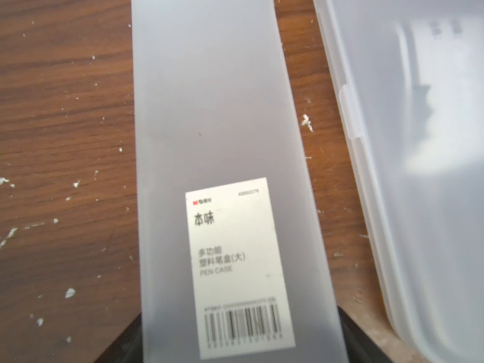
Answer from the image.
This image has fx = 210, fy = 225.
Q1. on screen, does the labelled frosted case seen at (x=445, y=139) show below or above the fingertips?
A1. Above

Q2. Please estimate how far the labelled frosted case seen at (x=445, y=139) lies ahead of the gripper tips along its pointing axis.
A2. 3.3 centimetres

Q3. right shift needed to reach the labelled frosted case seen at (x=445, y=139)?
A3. Yes

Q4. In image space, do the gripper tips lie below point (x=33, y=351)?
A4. No

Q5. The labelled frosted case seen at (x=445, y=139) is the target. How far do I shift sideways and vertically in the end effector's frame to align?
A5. Right by 9.2 centimetres, up by 6.3 centimetres

